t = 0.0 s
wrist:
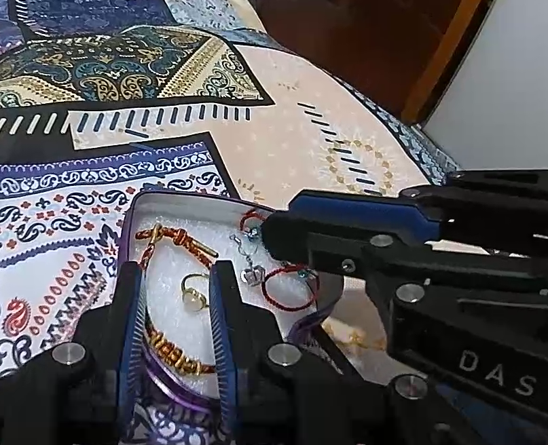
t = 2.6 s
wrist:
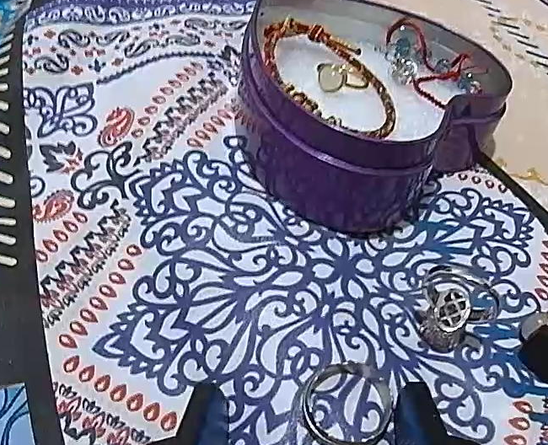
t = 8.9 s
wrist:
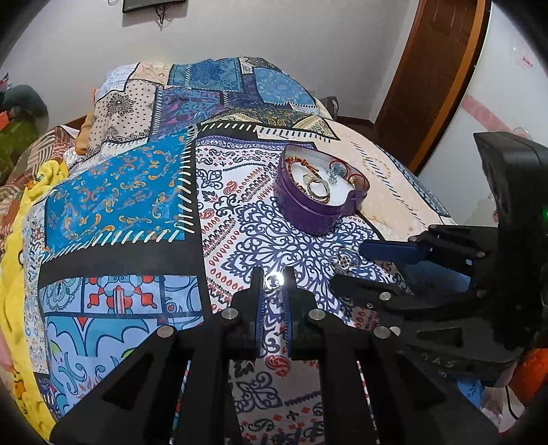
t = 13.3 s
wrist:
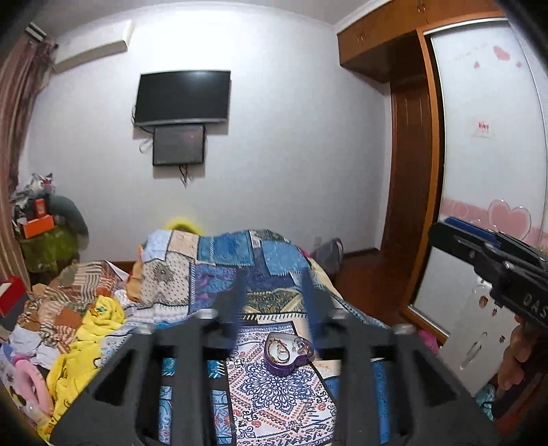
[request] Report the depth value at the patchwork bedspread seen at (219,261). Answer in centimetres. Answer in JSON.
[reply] {"value_cm": 88.6}
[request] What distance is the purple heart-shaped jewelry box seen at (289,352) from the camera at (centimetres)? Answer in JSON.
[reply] {"value_cm": 35.5}
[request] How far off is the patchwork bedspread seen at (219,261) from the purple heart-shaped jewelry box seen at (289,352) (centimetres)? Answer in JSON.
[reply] {"value_cm": 60.1}
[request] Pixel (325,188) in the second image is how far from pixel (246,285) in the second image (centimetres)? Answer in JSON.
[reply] {"value_cm": 3.5}
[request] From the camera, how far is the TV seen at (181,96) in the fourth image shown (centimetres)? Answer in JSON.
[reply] {"value_cm": 123.2}
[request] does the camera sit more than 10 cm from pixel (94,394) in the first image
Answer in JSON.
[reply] {"value": false}
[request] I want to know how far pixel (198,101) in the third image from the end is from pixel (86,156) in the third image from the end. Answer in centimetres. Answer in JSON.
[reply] {"value_cm": 4.5}
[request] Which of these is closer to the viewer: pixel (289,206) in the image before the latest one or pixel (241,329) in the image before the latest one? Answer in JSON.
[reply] {"value": "pixel (241,329) in the image before the latest one"}
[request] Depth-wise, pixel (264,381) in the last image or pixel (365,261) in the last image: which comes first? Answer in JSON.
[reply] {"value": "pixel (264,381) in the last image"}
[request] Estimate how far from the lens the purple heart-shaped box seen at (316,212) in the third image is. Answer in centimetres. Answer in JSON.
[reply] {"value_cm": 16.7}
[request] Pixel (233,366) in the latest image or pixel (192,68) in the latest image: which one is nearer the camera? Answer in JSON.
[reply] {"value": "pixel (233,366) in the latest image"}
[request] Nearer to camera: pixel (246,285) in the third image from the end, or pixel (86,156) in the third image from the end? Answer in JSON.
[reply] {"value": "pixel (246,285) in the third image from the end"}
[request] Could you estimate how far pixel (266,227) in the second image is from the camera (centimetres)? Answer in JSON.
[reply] {"value_cm": 15.1}
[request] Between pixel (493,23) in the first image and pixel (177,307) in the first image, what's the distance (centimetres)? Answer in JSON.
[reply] {"value_cm": 118.0}
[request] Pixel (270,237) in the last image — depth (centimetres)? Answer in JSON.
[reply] {"value_cm": 103.2}
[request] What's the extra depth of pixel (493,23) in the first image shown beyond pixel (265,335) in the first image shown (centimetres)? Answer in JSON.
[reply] {"value_cm": 86.0}
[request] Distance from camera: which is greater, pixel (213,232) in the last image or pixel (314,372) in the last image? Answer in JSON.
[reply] {"value": "pixel (213,232) in the last image"}
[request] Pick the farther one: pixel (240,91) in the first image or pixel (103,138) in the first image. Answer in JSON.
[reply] {"value": "pixel (240,91) in the first image"}
